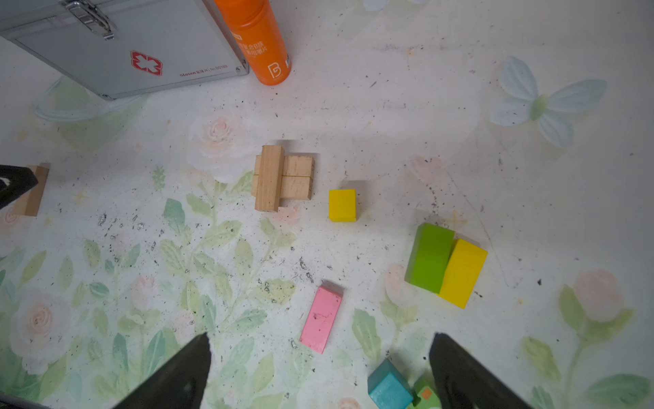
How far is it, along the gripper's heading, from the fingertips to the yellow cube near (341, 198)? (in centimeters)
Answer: Looks like 17.1 cm.
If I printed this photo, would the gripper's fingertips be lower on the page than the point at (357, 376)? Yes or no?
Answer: No.
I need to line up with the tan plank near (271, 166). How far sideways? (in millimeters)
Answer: About 56 mm left.
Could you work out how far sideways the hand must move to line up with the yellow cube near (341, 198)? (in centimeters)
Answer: About 2.6 cm right.
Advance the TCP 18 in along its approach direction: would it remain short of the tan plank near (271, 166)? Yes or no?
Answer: no
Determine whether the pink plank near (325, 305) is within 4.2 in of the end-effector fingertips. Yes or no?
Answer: no
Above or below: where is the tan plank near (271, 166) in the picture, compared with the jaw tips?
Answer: In the picture, the tan plank near (271, 166) is above the jaw tips.
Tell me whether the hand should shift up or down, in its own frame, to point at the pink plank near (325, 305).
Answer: It's down.
